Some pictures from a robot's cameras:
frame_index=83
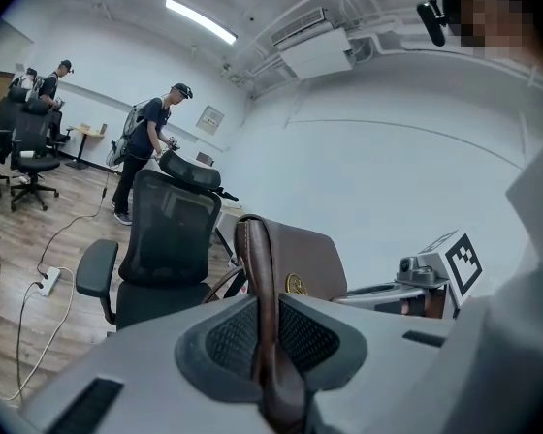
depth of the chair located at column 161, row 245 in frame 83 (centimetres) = 61.8
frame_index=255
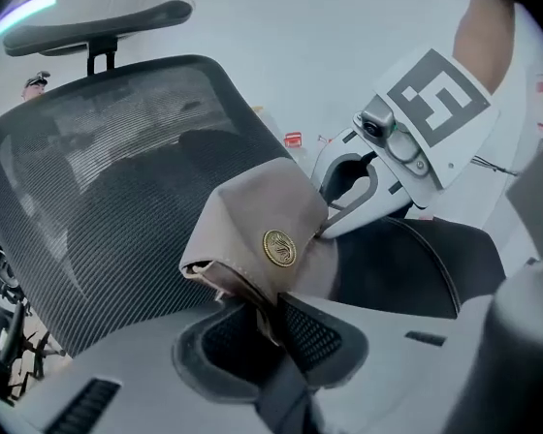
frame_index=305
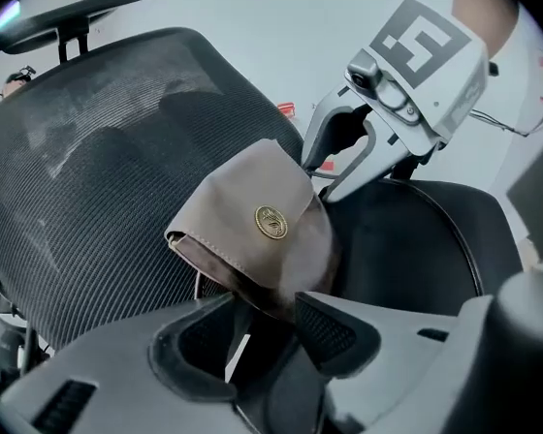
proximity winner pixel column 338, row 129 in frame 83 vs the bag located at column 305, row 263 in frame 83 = bag located at column 305, row 263 in frame 83
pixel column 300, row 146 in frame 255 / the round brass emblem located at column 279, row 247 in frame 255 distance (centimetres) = 90.8
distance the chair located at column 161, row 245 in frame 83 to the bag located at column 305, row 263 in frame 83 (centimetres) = 76.2
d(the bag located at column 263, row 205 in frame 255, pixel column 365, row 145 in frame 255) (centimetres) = 11.0
